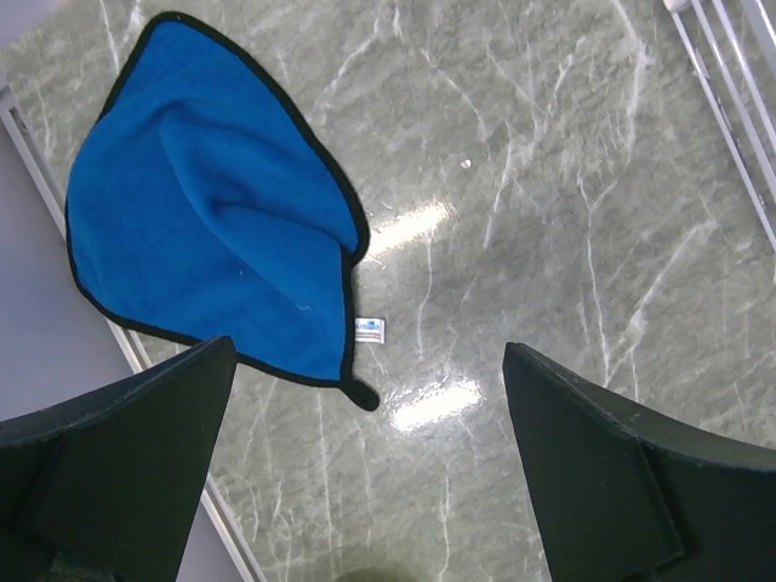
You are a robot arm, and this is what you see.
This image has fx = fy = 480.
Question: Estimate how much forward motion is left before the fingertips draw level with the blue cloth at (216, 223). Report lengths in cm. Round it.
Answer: 18 centimetres

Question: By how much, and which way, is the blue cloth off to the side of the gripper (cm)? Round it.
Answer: left 12 centimetres

